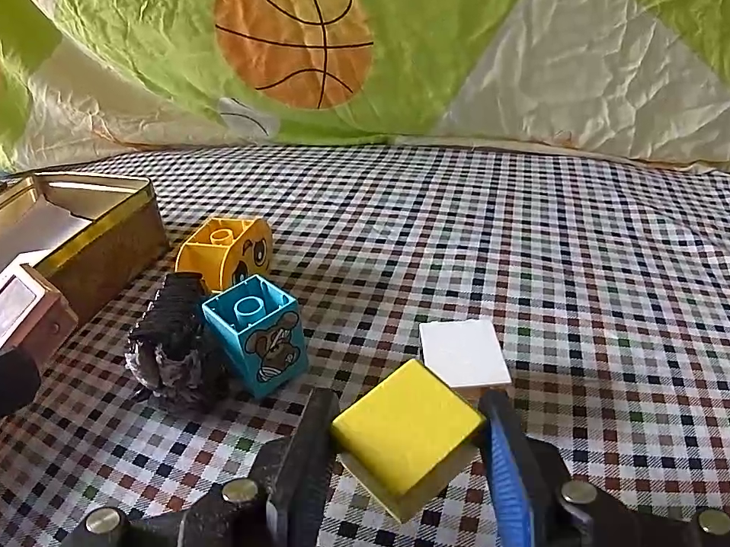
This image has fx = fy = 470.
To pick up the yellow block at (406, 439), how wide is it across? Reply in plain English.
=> The yellow block at (406, 439) is approximately 3 cm in width.
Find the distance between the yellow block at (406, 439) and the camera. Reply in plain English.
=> The camera's distance to the yellow block at (406, 439) comes out to 10 cm.
